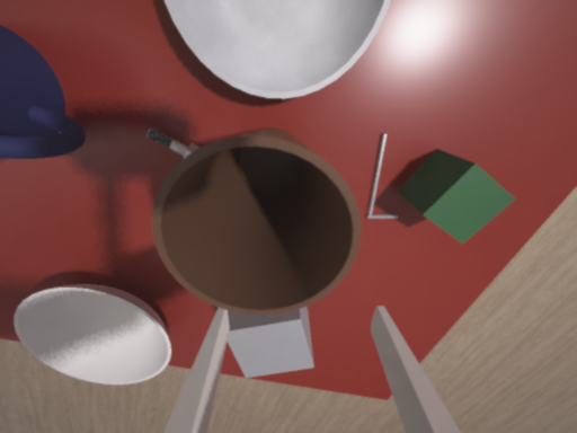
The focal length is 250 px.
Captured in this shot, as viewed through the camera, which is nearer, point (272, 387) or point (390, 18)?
point (390, 18)

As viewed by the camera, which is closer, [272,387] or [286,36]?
[286,36]

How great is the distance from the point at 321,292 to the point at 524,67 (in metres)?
0.19

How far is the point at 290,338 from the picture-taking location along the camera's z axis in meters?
0.18

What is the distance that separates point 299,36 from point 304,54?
10 mm

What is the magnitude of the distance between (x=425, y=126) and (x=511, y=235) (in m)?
0.13

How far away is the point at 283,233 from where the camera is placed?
145 millimetres

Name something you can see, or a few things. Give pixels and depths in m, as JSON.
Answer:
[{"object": "bowl", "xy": [94, 334], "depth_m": 0.254}, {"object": "hex key", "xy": [376, 180], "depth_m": 0.185}, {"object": "bolt", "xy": [170, 142], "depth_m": 0.164}, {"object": "cube", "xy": [271, 342], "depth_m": 0.184}, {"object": "cup", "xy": [257, 223], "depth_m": 0.154}]

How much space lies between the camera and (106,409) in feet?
6.14

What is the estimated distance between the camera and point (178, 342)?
0.27 m

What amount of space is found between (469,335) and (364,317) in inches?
70.88

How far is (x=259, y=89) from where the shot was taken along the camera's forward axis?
134 mm

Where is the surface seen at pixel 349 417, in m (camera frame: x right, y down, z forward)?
(0.497, 1.627, 1.994)

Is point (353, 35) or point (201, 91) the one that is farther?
point (201, 91)

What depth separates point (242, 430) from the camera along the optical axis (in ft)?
6.74

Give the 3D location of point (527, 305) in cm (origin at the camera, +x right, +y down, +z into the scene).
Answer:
(140.2, 51.8, 144.3)

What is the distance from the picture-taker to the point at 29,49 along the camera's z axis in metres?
0.14

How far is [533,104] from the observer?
0.17m
